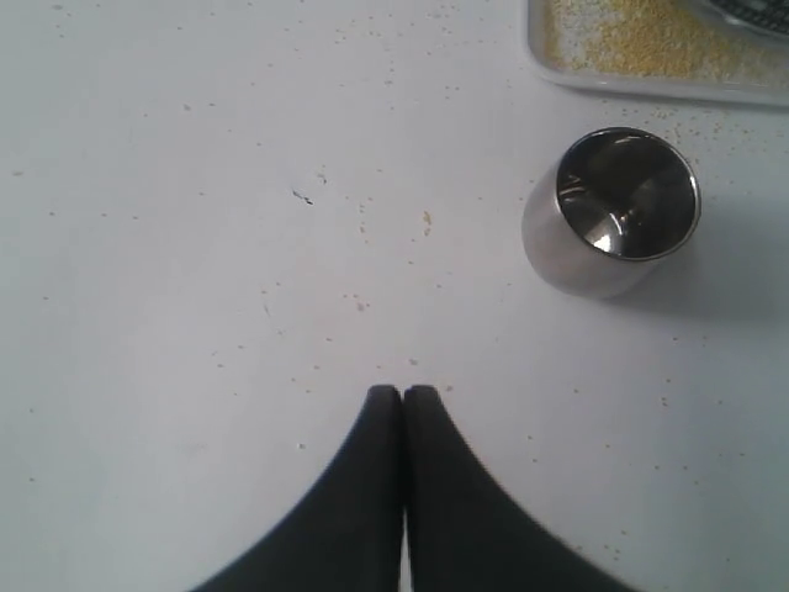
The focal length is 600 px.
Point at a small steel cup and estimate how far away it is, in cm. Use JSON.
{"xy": [614, 209], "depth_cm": 33.6}
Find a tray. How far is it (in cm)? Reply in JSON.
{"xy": [562, 30], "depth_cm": 38.4}
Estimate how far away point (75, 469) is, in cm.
30.0
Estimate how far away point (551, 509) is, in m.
0.30
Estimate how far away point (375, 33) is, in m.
0.39
